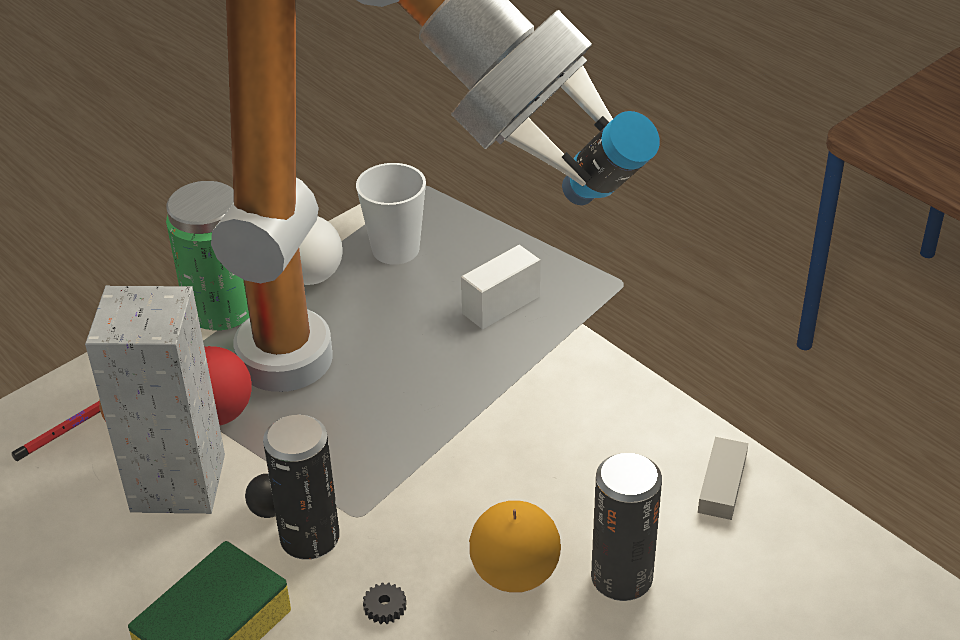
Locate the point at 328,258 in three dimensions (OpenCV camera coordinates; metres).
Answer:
(-0.157, -0.064, 1.542)

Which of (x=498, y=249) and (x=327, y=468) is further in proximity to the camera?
(x=498, y=249)

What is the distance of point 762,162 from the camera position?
10.296 ft

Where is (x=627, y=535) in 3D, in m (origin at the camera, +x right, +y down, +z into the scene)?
(0.119, 0.174, 1.203)

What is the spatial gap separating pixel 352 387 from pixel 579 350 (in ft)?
0.757

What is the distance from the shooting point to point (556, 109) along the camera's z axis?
3.301 meters

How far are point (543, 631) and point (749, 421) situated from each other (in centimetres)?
139.6

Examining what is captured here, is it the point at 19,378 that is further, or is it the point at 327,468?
the point at 19,378

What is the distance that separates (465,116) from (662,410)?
40.1 centimetres

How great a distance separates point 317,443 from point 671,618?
331 mm

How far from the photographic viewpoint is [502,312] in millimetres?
1529

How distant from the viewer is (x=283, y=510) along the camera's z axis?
4.144 ft

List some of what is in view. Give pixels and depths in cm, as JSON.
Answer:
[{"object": "gear", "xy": [387, 609], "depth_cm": 125.1}]

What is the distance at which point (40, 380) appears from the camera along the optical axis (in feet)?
4.859

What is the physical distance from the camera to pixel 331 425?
1426 mm

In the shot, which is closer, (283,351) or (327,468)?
(327,468)

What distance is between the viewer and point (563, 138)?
3218 mm

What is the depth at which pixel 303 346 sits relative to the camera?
4.784ft
